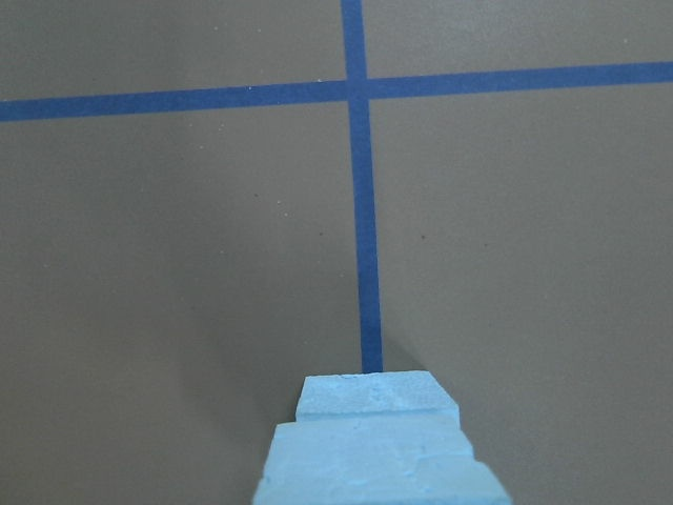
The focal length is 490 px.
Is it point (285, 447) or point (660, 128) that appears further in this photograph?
point (660, 128)

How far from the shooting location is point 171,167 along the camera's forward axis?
0.764ft

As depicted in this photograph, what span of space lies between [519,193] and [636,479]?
0.146 meters

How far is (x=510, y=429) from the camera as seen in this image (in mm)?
231

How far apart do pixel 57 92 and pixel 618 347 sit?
0.965 ft

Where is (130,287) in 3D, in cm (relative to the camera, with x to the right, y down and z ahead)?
(-9.8, 1.6, 23.3)

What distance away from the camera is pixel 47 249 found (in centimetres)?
23.3

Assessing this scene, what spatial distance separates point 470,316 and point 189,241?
0.138m

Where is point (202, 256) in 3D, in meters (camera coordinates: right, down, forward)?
(-0.064, 0.001, 0.233)

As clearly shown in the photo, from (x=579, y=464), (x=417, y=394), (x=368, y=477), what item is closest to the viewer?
(x=368, y=477)

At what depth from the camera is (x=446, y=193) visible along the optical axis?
231 mm

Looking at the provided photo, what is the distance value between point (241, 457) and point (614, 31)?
0.269 meters

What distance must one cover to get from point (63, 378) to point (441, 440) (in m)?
0.186

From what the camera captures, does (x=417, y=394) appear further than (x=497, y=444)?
No

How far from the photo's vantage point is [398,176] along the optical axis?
23.2 centimetres

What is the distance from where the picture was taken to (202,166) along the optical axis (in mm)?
233

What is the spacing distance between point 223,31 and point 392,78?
84 mm

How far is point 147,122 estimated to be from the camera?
23.3 cm

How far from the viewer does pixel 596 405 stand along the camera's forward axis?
23.0 centimetres

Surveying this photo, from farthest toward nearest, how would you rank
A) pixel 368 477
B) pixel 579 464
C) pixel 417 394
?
pixel 579 464
pixel 417 394
pixel 368 477

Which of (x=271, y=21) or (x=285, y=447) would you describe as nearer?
(x=285, y=447)

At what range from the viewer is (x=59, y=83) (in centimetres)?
23.4

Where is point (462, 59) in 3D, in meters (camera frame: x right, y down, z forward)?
(0.060, -0.093, 0.232)
